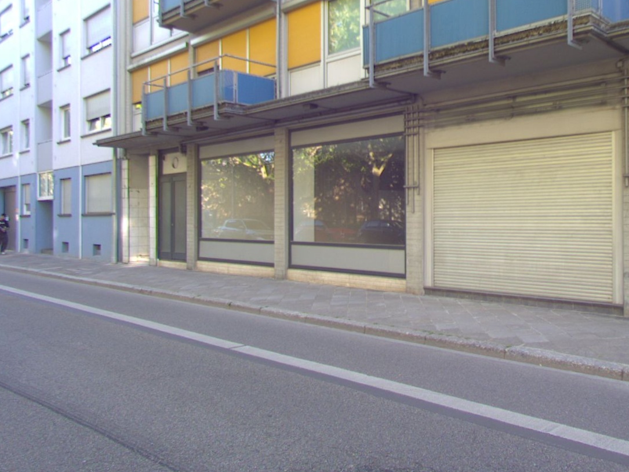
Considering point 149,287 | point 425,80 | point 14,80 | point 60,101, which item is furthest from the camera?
point 14,80

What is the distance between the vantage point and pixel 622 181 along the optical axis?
24.9 ft

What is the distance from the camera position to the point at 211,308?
11.1 m

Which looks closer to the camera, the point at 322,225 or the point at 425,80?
the point at 425,80

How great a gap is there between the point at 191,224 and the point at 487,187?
9.43 meters

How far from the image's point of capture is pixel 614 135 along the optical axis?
7657 mm

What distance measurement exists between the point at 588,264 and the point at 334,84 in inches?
254

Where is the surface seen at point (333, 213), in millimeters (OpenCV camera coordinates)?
(694, -753, 19626)

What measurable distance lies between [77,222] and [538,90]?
18.8m

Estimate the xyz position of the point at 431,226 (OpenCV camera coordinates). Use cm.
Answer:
(210, -16, 1022)

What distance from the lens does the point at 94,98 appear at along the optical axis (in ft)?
71.2

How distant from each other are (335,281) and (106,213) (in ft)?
38.2

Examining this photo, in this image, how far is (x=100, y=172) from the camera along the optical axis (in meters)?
21.1

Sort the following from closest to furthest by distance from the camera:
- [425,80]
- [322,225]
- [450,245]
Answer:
[425,80], [450,245], [322,225]

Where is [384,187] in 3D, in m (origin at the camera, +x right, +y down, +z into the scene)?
(2.64, -1.76, 21.25)

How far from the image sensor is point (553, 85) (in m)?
8.19

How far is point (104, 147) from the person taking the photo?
18625 millimetres

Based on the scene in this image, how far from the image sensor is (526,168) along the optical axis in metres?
8.74

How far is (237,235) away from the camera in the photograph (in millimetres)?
17214

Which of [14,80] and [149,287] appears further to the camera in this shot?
[14,80]

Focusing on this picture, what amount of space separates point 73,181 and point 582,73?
19.8 meters

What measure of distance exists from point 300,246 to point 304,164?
1872mm

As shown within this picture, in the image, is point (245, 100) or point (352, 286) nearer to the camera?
point (352, 286)
